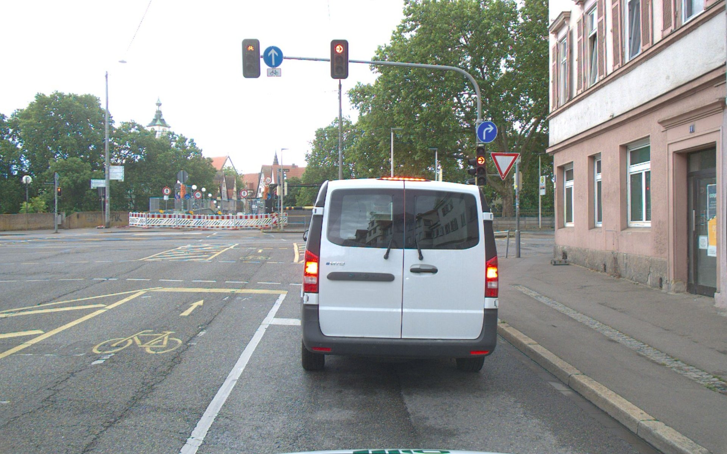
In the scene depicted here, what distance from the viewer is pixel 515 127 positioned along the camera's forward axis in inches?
1748

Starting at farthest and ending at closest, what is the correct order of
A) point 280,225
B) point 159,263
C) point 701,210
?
point 280,225, point 159,263, point 701,210

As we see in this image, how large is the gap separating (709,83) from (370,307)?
7.90 m

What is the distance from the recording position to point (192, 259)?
724 inches

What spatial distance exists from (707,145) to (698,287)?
2479 mm

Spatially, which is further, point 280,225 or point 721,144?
point 280,225

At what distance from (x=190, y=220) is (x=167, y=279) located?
110 ft

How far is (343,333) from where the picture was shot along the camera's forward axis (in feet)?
17.8

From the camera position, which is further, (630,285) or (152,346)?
(630,285)

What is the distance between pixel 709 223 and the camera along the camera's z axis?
36.0ft

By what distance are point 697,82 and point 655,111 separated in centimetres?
182

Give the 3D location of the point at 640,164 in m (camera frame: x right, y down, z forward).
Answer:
(6.00, -1.23, 13.50)

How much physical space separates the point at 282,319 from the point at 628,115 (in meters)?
8.88

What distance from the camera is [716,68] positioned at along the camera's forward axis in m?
9.82

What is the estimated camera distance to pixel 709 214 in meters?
11.0

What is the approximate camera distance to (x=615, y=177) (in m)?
14.4

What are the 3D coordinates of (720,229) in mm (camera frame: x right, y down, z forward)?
(5734, 100, 9983)

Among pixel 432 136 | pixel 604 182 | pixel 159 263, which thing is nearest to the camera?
pixel 604 182

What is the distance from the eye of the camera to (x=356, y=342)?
539cm

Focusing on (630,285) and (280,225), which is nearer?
(630,285)

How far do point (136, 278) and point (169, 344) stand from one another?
6.70 meters

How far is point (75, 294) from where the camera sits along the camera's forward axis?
11132 mm

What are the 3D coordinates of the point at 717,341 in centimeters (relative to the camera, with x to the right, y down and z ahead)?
(428, 139, 753)
